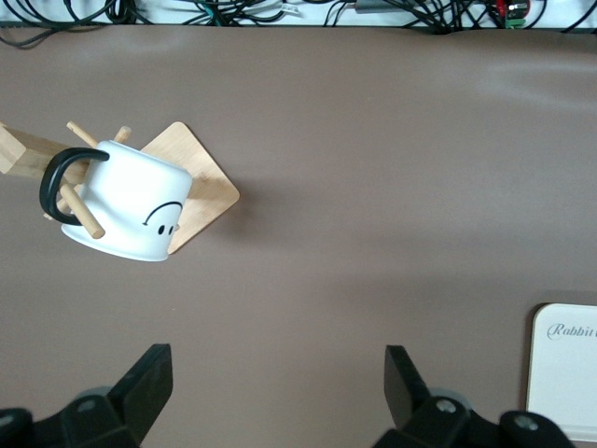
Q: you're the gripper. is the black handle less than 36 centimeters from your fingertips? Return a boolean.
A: true
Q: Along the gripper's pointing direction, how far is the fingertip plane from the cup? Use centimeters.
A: 14.7 centimeters more.
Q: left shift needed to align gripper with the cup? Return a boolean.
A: true
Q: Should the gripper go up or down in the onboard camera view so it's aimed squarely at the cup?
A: In the picture, up.
